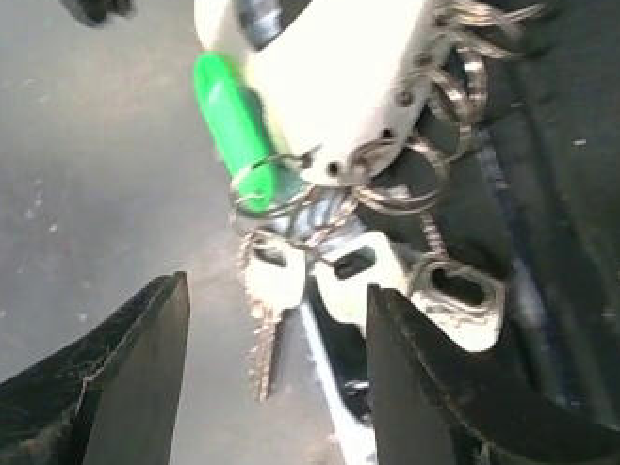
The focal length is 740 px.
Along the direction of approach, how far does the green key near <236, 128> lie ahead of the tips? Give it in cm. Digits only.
6.7
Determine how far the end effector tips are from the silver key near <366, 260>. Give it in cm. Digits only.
5.0
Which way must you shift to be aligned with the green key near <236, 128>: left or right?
left
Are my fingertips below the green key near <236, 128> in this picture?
yes
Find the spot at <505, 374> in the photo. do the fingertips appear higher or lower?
higher
